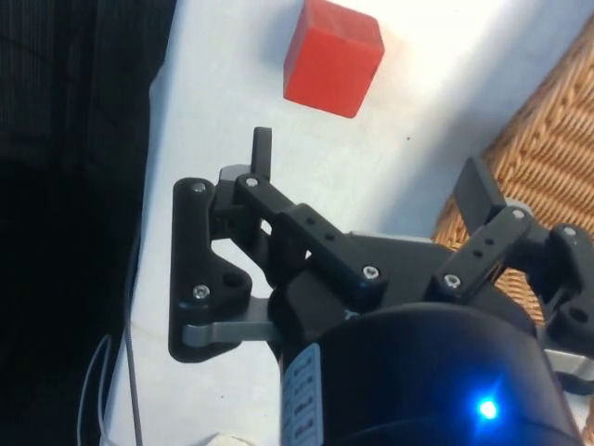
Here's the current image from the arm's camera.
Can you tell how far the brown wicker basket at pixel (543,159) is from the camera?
~433 millimetres.

